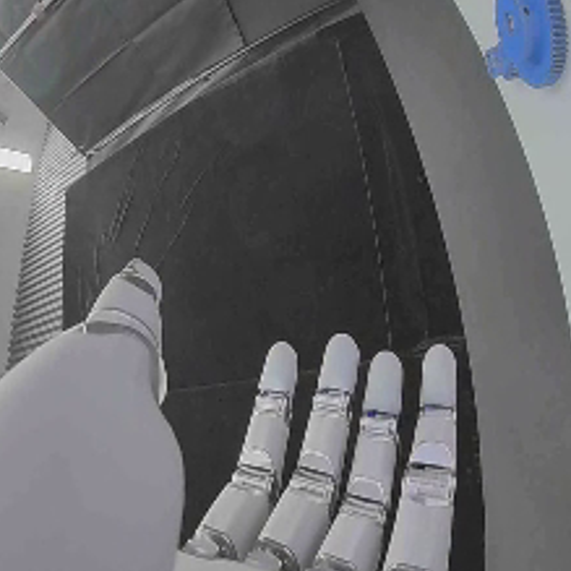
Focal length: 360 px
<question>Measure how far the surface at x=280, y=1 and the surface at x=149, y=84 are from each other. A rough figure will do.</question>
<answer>0.5m.</answer>
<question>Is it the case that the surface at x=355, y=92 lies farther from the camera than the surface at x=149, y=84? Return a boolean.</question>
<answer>False</answer>
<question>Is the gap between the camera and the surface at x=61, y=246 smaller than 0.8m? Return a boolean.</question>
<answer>False</answer>
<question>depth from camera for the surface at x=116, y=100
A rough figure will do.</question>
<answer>1.2m.</answer>
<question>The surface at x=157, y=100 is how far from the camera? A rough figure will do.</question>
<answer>1.3m.</answer>
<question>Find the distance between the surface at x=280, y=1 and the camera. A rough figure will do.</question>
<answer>1.1m.</answer>
